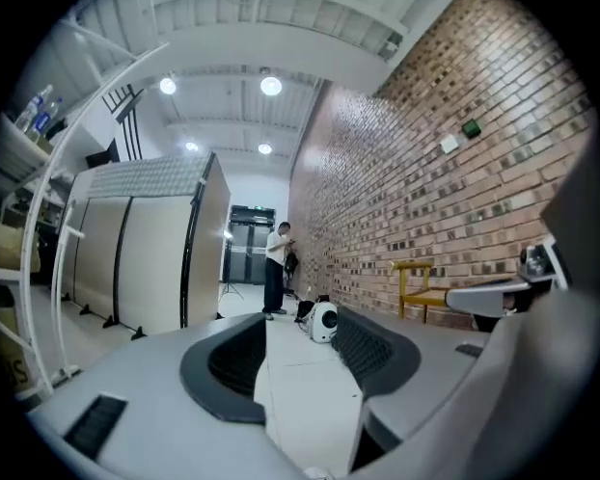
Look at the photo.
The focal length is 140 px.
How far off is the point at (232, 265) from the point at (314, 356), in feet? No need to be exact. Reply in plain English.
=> The 3D distance between the point at (314, 356) and the point at (232, 265) comes to 16 feet.
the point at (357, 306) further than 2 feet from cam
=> yes
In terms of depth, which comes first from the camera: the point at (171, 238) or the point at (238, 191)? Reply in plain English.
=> The nearer to the camera, of the point at (171, 238) and the point at (238, 191), is the point at (171, 238).
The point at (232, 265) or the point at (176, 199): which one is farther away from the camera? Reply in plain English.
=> Of the point at (232, 265) and the point at (176, 199), the more distant from the viewpoint is the point at (232, 265).
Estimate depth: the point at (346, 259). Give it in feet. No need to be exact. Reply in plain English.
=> From the lens, the point at (346, 259) is about 5 feet away.
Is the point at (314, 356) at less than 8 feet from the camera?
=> yes
